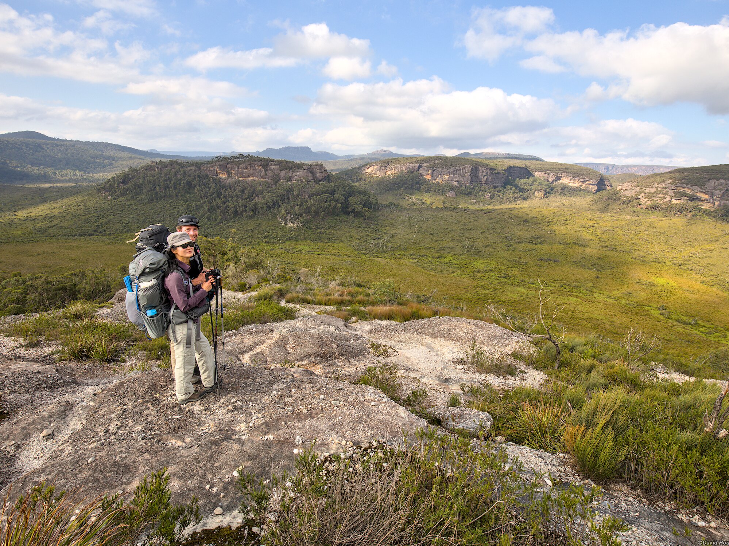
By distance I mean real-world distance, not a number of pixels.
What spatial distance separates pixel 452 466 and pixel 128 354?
299 inches

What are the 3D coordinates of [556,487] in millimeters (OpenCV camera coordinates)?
(1824, 2046, 2965)

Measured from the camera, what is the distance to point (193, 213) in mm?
76505

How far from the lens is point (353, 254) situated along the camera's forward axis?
6336 centimetres

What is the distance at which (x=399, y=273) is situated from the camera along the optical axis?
47761 millimetres

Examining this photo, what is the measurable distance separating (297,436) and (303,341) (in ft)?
15.4

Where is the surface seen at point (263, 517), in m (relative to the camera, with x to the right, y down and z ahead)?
(-0.77, 1.86, 2.35)

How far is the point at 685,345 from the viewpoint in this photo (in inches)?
1123

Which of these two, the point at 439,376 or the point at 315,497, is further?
the point at 439,376

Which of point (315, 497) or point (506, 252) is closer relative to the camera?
point (315, 497)

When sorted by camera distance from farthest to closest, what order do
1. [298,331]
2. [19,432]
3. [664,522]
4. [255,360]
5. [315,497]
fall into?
1. [298,331]
2. [255,360]
3. [19,432]
4. [664,522]
5. [315,497]

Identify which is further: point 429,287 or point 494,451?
point 429,287

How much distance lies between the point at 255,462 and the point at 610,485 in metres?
3.80

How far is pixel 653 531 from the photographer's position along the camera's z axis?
2710mm

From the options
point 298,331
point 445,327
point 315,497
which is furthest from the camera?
point 445,327

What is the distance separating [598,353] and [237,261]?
1005 inches

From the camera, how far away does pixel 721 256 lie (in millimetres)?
64503

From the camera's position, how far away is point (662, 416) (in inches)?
167

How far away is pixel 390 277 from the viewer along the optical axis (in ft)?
150

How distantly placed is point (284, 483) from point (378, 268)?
4776cm

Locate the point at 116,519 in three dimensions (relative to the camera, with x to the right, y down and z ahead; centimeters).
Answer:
(-177, 176, 220)

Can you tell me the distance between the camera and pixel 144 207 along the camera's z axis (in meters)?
76.9

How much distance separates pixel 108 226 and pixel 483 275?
78.0m
